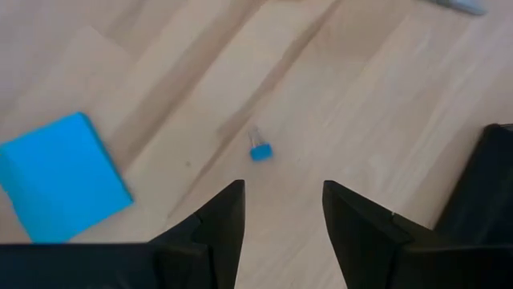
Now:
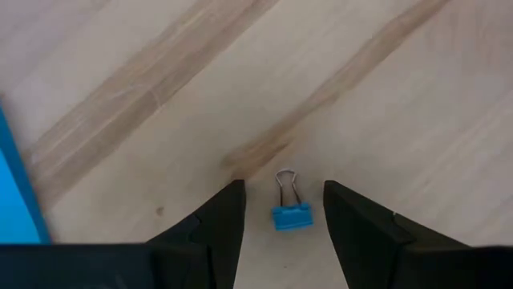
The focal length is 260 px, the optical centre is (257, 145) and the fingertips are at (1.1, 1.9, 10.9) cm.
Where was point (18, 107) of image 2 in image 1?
[100, 118]
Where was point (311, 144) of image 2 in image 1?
[262, 114]
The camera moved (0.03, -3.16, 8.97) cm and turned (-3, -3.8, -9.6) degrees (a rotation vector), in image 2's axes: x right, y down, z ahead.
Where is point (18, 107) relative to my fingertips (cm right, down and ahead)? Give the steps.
Same point in image 1: (100, 118)
Lens distortion: small
Without the rotation = (100, 118) rotated by (3, 3.8, 9.6) degrees = (129, 82)
Shift in x = 129 − 18 = 111 px
Pixels from centre = 129 − 257 = -128 px
Depth = (focal length × move right − pixels from centre × move ahead) ÷ shift = (260 × 0.03 − (-128) × 8.97) ÷ 111 = (7.8 − (-1148.16)) ÷ 111 = 1155.96 ÷ 111 = 10.4 cm
Right of the camera ≈ -9.7 cm
Down from the camera ≈ -1.5 cm
Offset = (right, down, depth) − fingertips = (-9.7, -1.5, 10.4) − (1.1, 1.9, 10.9) = (-10.8, -3.4, -0.5) cm
Would closing now pinch that exact spot? no
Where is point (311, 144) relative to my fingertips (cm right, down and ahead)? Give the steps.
Same point in image 1: (262, 114)
Lens distortion: small
Without the rotation = (262, 114) rotated by (3, 3.8, 9.6) degrees = (286, 103)
Shift in y = 103 − 144 = -41 px
Pixels from centre = 103 − 145 = -42 px
Depth = (focal length × move down − pixels from centre × move ahead) ÷ shift = (260 × (-3.16) − (-42) × 8.97) ÷ (-41) = (-821.6 − (-376.74)) ÷ (-41) = -444.86 ÷ (-41) = 10.9 cm
Right of the camera = (x − centre x) × depth ÷ focal length = (311 − 257) × 10.9 ÷ 260 = 2.3 cm
Down from the camera = (y − centre y) × depth ÷ focal length = (144 − 145) × 10.9 ÷ 260 = 0.0 cm
Offset = (right, down, depth) − fingertips = (2.3, 0.0, 10.9) − (1.1, 1.9, 10.9) = (1.2, -1.9, 0.0) cm
Would closing now pinch that exact spot? maybe
